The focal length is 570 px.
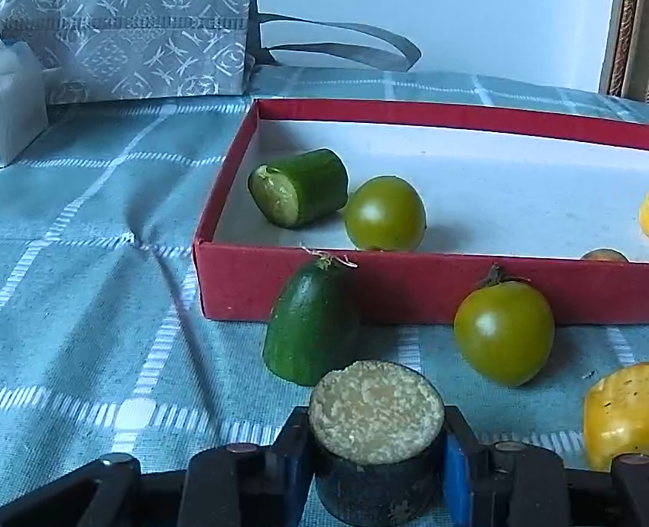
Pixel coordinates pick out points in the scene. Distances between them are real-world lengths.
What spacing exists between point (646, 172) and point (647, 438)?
0.281 meters

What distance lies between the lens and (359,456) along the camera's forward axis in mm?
123

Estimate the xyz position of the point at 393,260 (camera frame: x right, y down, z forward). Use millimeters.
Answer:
(24, -1, 197)

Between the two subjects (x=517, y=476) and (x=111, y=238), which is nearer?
(x=517, y=476)

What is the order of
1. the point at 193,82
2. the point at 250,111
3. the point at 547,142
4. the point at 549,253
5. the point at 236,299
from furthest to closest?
the point at 193,82, the point at 547,142, the point at 250,111, the point at 549,253, the point at 236,299

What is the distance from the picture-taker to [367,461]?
0.401 ft

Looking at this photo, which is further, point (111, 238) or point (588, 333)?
point (111, 238)

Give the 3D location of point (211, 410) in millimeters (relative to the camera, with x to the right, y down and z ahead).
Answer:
(-38, 48, 181)

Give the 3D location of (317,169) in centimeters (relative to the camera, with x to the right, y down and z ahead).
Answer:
(-0.4, -4.5, 26.9)

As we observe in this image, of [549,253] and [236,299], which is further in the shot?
[549,253]

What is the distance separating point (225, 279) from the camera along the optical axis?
20.7 centimetres

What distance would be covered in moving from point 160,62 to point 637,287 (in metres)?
0.394

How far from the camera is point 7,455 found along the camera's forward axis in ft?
0.511

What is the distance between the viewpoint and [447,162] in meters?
0.354

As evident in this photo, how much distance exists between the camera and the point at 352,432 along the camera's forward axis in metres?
0.129

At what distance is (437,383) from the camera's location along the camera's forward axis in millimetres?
194

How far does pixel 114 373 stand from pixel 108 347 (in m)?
0.015

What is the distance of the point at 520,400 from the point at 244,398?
0.095 metres

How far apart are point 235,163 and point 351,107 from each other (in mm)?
111

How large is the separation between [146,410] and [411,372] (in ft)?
0.295

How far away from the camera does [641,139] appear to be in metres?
0.368

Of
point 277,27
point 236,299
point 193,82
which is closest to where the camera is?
point 236,299

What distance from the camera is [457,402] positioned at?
0.609 ft
